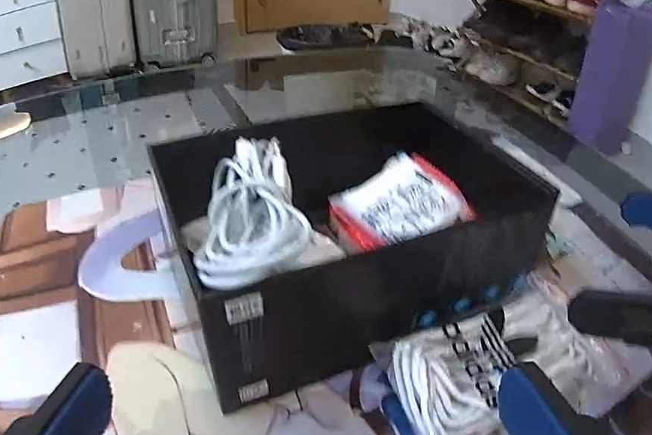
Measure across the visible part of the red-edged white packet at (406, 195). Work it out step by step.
Actual size ~ 6.8 cm
Endpoints: (330, 221), (452, 181)
Size in pixels = sqrt((452 - 330)**2 + (221 - 181)**2) = 128 px
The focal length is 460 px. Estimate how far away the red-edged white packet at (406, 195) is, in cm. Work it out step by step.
Depth = focal length * actual size / size in pixels = 460 * 6.8 / 128 = 24.4 cm
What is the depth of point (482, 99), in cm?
51.7
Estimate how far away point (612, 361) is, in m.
0.208
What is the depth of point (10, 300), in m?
0.235
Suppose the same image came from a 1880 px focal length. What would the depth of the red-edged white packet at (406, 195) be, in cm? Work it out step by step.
Depth = focal length * actual size / size in pixels = 1880 * 6.8 / 128 = 99.9 cm
